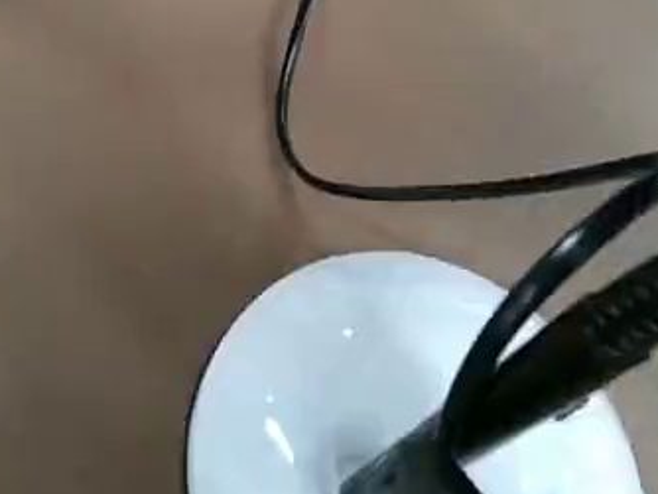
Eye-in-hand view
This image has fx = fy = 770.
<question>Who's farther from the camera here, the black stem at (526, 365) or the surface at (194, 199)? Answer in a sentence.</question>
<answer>As for the black stem at (526, 365) and the surface at (194, 199), the farther away is the surface at (194, 199).</answer>
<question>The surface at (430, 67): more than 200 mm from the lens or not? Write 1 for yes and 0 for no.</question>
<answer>1</answer>
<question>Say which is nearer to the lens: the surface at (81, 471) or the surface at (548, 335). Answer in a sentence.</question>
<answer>Of the surface at (81, 471) and the surface at (548, 335), the camera is closer to the surface at (548, 335).</answer>
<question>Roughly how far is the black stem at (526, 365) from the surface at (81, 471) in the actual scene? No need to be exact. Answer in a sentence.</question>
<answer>The black stem at (526, 365) and the surface at (81, 471) are 133 mm apart.</answer>
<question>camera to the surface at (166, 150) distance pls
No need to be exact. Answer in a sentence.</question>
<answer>The range from the camera to the surface at (166, 150) is 266 mm.</answer>
